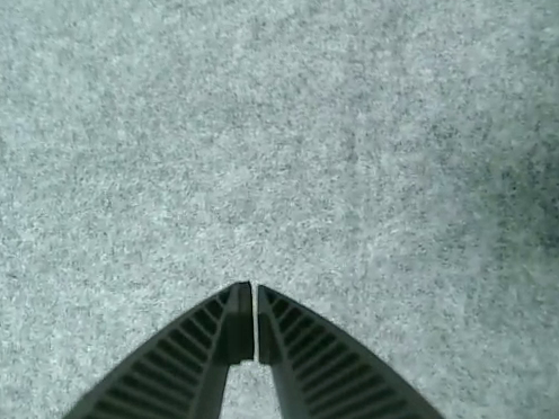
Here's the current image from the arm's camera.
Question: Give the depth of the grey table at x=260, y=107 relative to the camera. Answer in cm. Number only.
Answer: 24.0

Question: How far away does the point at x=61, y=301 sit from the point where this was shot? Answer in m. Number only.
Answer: 0.261

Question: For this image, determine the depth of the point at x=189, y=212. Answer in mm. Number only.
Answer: 247

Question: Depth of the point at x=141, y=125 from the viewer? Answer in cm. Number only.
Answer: 25.2

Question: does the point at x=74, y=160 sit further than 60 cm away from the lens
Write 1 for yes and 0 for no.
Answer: 0

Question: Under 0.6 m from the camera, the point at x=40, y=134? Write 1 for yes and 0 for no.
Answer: 1

